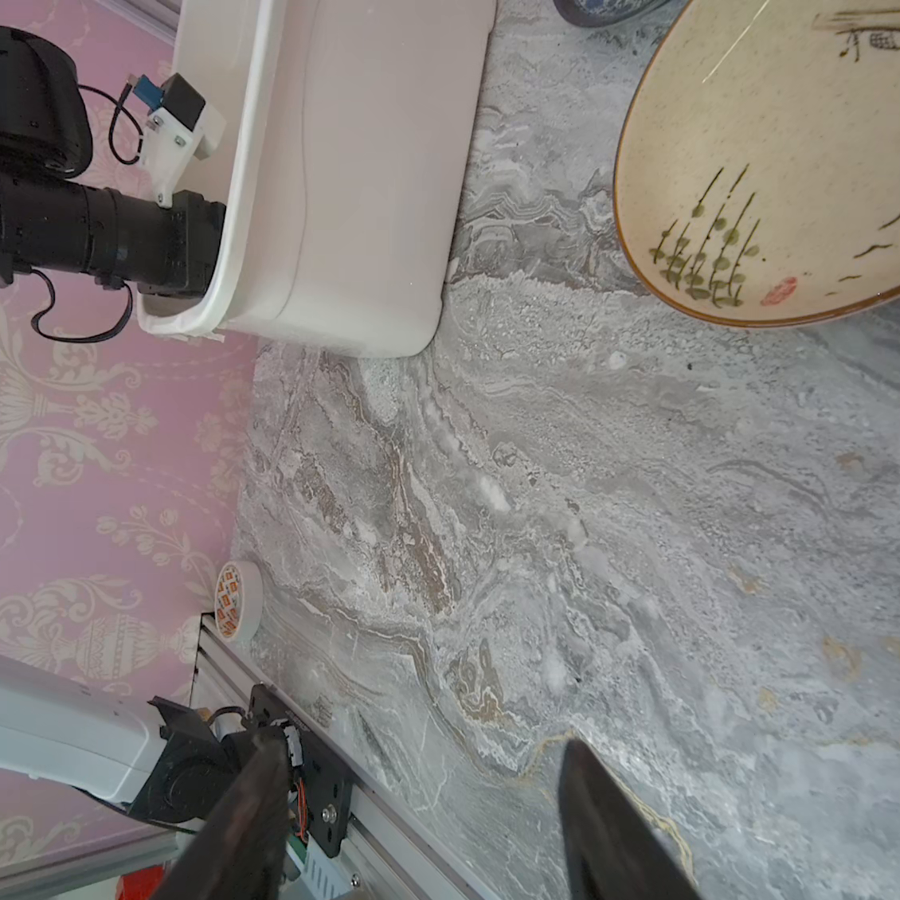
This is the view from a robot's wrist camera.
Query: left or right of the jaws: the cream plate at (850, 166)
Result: Easy: right.
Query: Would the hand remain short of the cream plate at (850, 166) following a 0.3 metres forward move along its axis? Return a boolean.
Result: false
